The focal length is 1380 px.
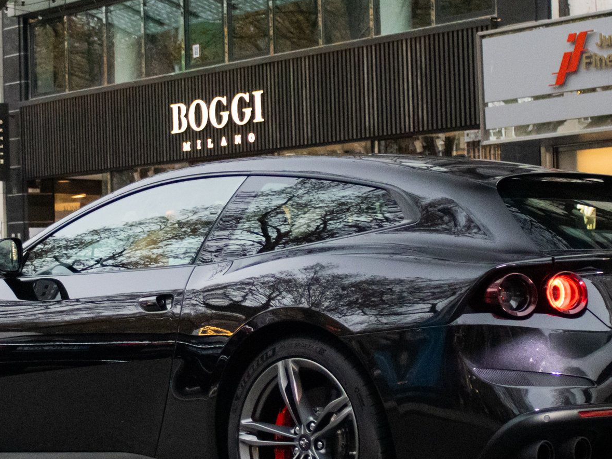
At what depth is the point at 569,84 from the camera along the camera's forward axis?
744 inches

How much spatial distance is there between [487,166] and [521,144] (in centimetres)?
1516

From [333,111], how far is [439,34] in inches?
101

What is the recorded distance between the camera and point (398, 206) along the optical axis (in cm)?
497

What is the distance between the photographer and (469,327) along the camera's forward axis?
4.47m

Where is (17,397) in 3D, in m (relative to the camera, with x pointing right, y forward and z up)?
(-1.22, 5.82, -0.71)

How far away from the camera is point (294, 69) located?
23.4 meters

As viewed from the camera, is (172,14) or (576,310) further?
(172,14)

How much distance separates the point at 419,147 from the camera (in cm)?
2145

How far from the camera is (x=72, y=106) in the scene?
27.9m

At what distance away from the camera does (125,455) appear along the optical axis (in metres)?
5.39

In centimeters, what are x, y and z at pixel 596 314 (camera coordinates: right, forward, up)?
(94, 453, -28)

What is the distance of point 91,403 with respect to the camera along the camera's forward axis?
550 centimetres

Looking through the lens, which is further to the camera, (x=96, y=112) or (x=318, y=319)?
(x=96, y=112)

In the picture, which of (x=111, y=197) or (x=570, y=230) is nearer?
(x=570, y=230)

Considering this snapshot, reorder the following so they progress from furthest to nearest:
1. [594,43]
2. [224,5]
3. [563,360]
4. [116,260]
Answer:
[224,5]
[594,43]
[116,260]
[563,360]

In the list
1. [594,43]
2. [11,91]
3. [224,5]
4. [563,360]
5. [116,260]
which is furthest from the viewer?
[11,91]

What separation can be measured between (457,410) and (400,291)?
464 mm

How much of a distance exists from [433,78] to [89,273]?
15.8 m

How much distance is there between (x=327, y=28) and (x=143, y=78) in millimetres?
5024

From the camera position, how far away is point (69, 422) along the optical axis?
220 inches

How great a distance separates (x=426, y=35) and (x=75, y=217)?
15641 mm

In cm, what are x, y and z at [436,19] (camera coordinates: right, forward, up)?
(200, 2125, 320)
